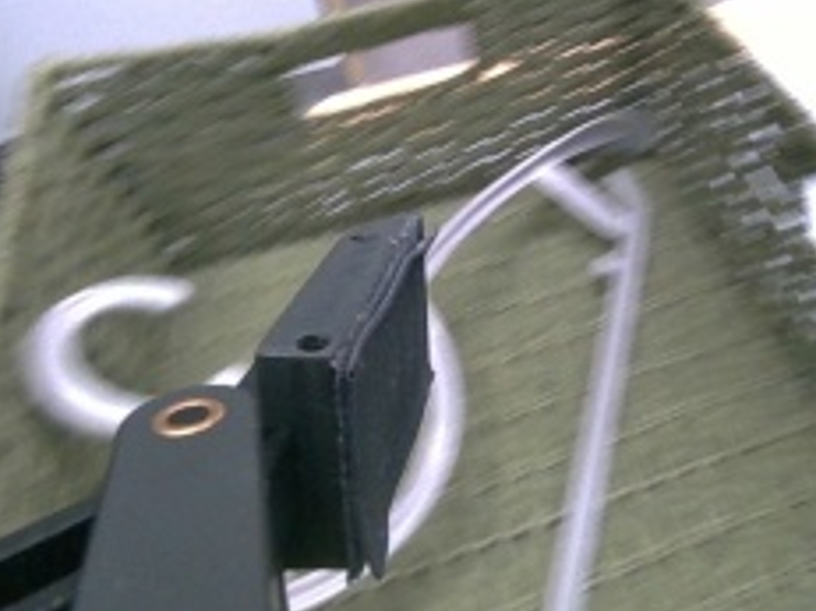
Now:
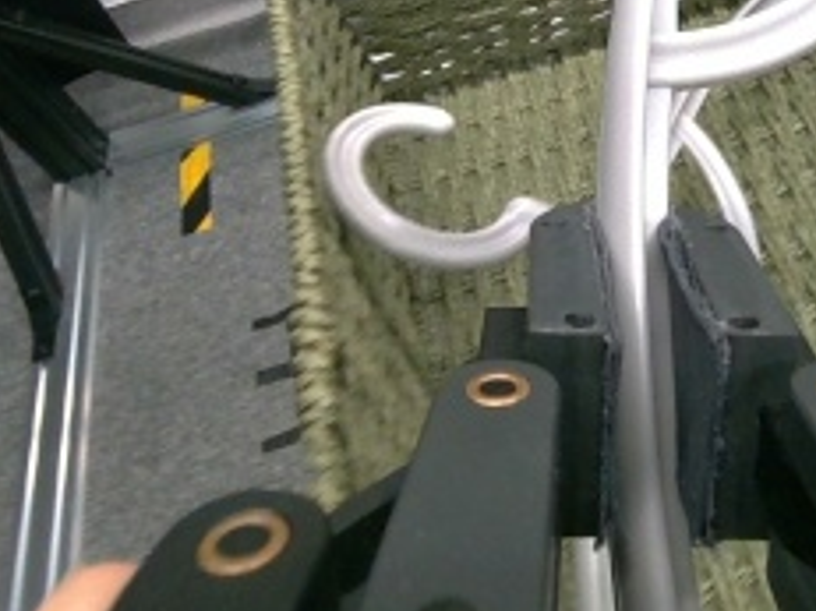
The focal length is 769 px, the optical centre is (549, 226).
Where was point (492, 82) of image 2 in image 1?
[272, 253]
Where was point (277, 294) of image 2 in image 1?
hidden
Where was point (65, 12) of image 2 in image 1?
out of view
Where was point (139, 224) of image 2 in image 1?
out of view
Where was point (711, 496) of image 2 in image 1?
on the gripper
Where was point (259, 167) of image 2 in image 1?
hidden
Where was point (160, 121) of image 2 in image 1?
hidden
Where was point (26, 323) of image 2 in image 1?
out of view
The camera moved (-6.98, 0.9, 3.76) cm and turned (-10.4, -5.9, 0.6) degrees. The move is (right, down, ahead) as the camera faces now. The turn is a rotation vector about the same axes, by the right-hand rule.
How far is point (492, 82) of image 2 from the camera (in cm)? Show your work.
In image 1: (272, 253)
Lens distortion: small
With the camera's turn undone = (272, 253) rotated by (10.4, 5.9, -0.6) degrees = (356, 116)
Parallax in x = 356 - 492 = -136 px
Pixels from centre = 356 - 549 = -193 px
Depth = (focal length * move right - pixels from centre * move ahead) / parallax = (769 * (-6.98) - (-193) * 3.76) / (-136) = (-5367.62 - (-725.68)) / (-136) = -4641.94 / (-136) = 34.1 cm
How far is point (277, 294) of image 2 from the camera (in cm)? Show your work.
In image 1: hidden, so can't triangulate
Depth by eye ~ 107.8 cm
